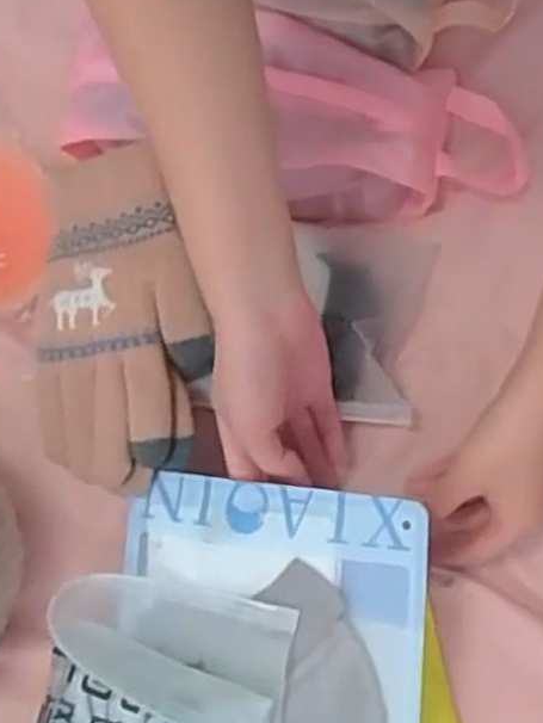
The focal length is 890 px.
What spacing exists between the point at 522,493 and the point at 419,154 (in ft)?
0.749

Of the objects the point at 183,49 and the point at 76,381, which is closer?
the point at 183,49

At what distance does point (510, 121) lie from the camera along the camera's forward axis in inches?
22.75

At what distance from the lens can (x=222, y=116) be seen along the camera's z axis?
41.6cm

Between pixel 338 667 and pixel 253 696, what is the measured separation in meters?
0.046

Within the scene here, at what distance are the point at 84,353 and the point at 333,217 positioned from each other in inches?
7.14

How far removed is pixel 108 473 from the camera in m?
0.528

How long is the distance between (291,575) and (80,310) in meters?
0.194

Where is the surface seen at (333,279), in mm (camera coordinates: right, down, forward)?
(39, -50, 537)

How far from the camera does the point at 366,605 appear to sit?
1.539 feet

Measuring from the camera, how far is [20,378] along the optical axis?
0.607 metres

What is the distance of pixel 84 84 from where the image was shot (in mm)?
576

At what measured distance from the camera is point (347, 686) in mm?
474

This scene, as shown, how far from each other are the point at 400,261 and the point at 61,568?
0.906ft

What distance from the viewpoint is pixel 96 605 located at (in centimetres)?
53.3

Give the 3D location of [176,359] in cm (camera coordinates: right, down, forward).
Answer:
(-5.3, -0.2, 52.3)

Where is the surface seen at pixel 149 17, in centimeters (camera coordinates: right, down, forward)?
(-5.3, -15.3, 39.6)

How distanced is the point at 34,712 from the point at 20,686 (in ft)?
0.054

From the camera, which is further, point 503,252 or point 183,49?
point 503,252

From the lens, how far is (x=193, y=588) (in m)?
0.512
